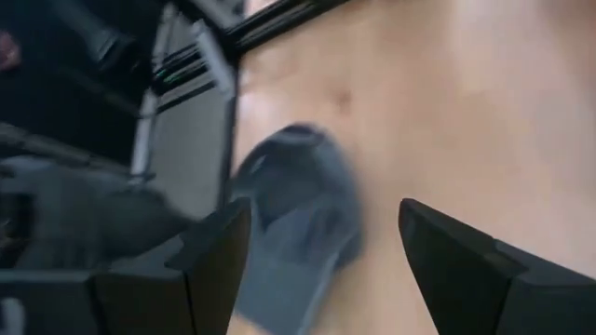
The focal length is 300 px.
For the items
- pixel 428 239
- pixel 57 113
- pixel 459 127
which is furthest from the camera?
pixel 57 113

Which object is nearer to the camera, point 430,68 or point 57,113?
point 430,68

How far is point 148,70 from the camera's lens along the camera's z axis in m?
0.710

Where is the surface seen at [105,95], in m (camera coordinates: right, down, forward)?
(-1.429, -0.528, 2.243)

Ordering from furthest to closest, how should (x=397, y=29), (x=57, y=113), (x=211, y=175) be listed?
(x=57, y=113) > (x=211, y=175) > (x=397, y=29)

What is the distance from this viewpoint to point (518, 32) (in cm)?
34.6

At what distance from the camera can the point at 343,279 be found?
1.199ft

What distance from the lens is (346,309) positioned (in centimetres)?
35.1

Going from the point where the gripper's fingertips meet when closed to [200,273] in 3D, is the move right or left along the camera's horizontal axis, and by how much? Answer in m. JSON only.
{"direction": "left", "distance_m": 0.031}

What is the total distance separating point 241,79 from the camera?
2.014 feet

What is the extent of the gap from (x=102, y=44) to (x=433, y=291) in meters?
0.767

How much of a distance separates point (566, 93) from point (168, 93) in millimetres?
745

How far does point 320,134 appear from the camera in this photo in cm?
38.2

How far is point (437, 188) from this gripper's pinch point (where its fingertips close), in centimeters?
27.4

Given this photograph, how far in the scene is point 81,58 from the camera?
211.5 centimetres

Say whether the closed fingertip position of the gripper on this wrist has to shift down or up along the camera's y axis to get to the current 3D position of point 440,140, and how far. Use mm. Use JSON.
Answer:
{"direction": "up", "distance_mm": 49}

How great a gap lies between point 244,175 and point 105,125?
229.6 centimetres

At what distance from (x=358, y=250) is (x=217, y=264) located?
30.9 cm

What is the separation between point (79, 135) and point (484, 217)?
255.0 cm

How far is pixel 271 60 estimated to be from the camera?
1.904 feet

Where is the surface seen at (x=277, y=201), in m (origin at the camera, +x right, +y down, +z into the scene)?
(-0.027, 0.048, 0.413)

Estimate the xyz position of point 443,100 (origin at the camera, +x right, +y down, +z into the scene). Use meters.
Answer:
(0.179, -0.080, 0.369)

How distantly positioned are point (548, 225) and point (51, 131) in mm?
2591

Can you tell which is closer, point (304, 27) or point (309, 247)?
point (309, 247)

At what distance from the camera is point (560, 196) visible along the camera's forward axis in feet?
0.914

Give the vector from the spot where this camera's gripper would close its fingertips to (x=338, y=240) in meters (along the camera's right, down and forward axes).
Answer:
(0.038, 0.069, 0.247)

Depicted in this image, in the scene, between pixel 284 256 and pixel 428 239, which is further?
pixel 284 256
